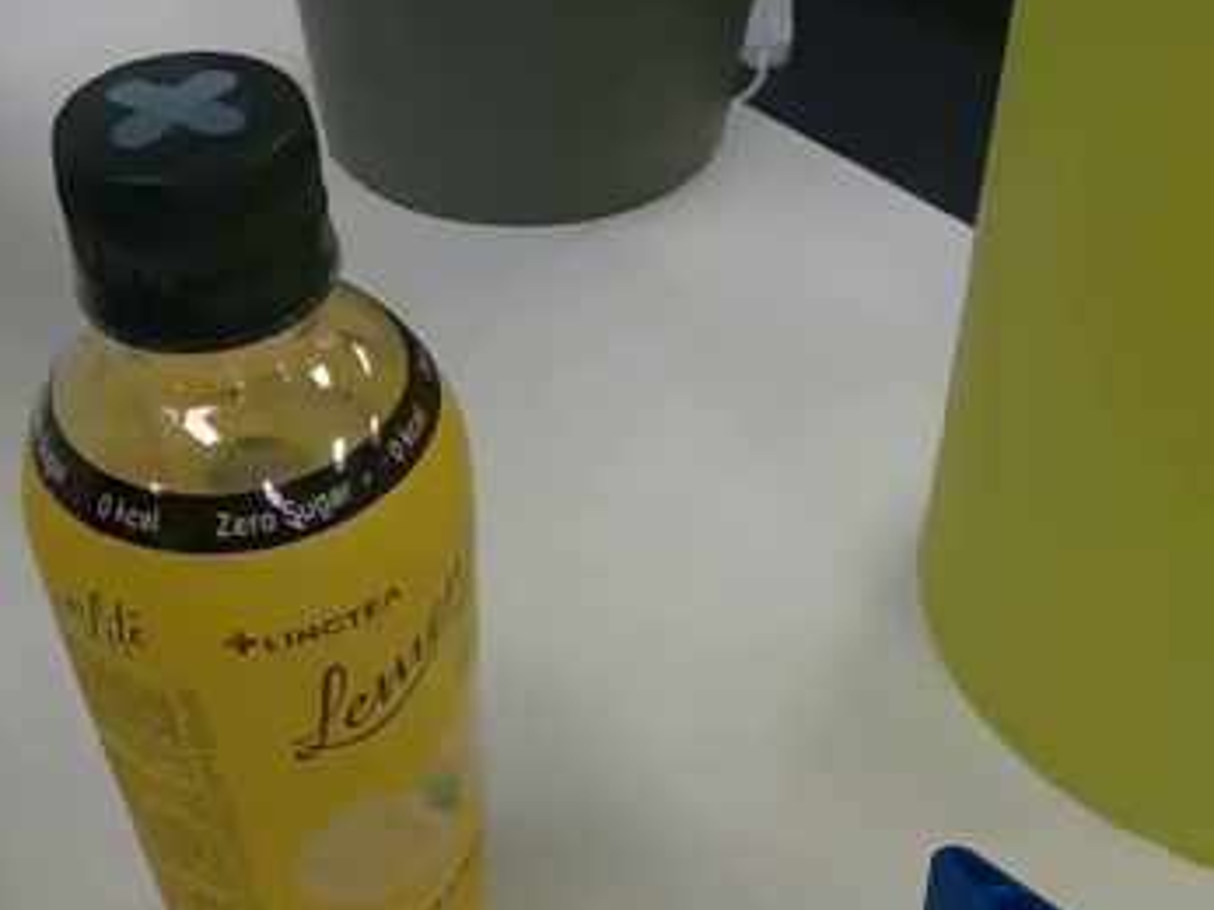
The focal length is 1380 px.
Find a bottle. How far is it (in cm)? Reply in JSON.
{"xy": [250, 530], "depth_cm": 16.8}
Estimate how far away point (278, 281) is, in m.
0.159
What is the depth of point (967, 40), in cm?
204.5
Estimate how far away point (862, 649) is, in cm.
35.6
